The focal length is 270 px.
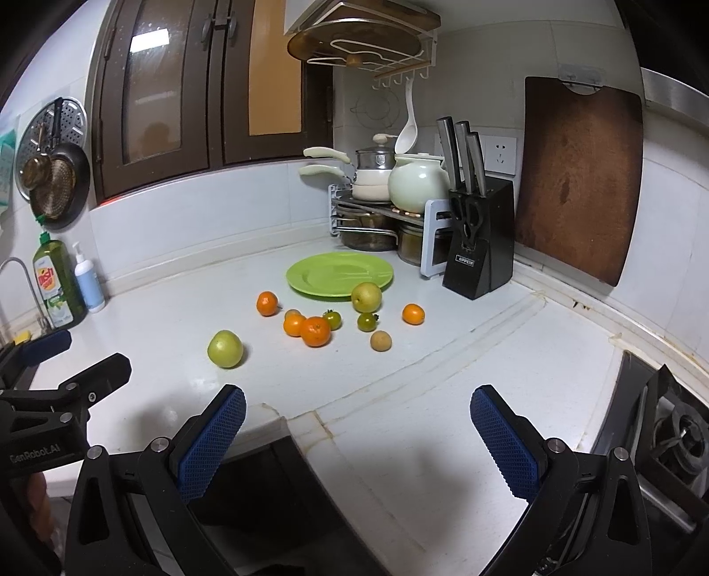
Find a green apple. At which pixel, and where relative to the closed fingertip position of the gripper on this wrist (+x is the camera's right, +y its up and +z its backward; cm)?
[225, 348], offset (-17.5, -2.0, -19.3)

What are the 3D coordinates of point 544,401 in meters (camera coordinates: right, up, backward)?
(0.237, -0.123, -0.274)

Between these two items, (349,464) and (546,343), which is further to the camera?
(546,343)

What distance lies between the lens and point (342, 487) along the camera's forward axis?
0.205m

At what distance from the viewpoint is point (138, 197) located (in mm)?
495

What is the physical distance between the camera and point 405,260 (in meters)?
0.667

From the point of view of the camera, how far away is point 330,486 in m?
0.205

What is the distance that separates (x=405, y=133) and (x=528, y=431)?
2.357ft

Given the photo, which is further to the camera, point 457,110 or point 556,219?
point 457,110

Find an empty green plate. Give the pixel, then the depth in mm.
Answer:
[339,275], 590 mm

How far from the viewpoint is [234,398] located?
0.320 ft

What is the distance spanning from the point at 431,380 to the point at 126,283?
77.8 cm

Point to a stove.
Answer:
(665, 426)

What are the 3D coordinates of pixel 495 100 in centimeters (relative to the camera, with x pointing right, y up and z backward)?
(32.0, 47.8, -44.6)

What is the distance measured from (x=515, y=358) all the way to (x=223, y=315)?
0.493m

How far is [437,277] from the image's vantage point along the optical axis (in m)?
0.592

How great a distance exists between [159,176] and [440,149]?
0.792m

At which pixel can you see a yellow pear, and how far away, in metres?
(367, 297), 0.437 metres

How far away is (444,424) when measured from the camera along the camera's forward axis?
26.4cm

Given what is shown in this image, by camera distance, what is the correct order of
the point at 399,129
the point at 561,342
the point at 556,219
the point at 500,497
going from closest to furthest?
the point at 500,497 → the point at 561,342 → the point at 556,219 → the point at 399,129

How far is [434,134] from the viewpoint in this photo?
64.1cm
